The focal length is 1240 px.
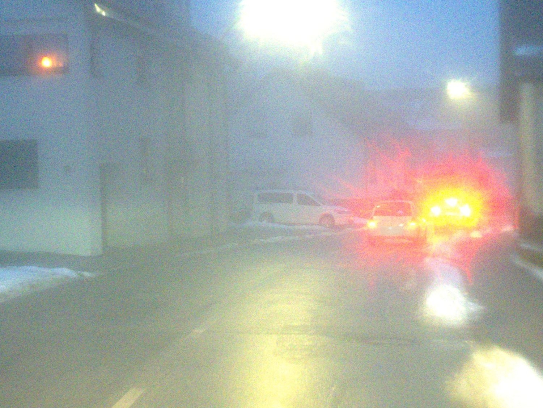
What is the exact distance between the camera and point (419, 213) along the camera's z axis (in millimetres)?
37640

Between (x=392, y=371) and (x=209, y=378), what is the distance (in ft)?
5.45

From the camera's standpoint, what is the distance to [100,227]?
1119 inches

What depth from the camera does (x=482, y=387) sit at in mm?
8856

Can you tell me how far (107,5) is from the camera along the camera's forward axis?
28.2 metres

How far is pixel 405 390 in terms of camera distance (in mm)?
9754

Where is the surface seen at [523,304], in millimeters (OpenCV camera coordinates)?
(3240, 1288, 15929)

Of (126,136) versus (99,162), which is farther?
(126,136)

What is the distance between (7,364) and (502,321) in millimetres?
6194

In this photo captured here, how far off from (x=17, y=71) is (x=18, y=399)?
817 inches

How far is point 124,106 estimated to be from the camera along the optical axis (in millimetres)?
30843

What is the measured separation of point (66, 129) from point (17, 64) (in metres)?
4.50

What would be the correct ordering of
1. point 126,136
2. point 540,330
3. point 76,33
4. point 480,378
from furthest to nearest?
point 126,136 > point 76,33 > point 540,330 > point 480,378

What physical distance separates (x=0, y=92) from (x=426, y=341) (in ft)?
58.1

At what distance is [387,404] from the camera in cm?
900

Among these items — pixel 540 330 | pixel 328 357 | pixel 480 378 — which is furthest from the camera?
pixel 540 330

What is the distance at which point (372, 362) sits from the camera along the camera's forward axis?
37.3 feet

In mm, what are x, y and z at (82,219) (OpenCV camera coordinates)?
(-4330, 359, 28442)

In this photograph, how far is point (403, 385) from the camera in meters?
10.0

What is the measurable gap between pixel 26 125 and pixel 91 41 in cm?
246

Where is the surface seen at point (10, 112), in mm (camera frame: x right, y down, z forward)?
(-6035, -2086, 28666)

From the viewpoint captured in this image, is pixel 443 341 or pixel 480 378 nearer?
pixel 480 378

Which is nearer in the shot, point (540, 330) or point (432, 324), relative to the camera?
point (540, 330)
